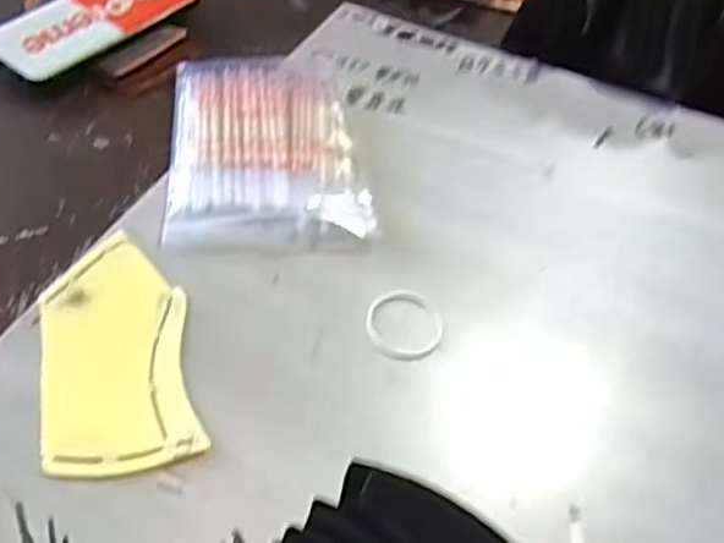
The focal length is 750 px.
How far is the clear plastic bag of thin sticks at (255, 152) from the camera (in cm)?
49.7
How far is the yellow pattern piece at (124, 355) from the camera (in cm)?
38.7
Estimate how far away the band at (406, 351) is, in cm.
40.6
